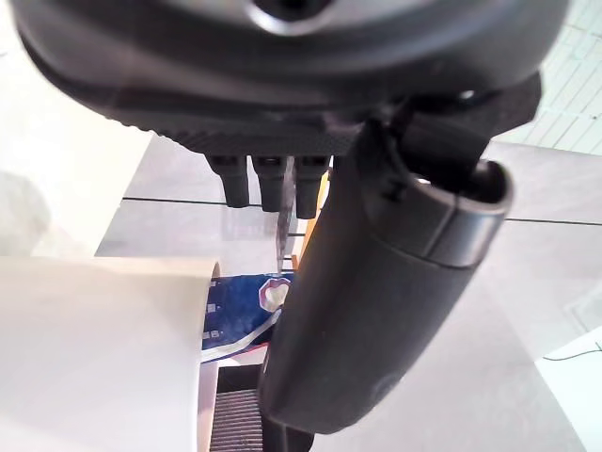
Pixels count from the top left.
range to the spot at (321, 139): 80 millimetres
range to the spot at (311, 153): 91 millimetres
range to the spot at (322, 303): 64 millimetres
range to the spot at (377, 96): 50 millimetres
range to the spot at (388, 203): 51 millimetres
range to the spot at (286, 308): 77 millimetres
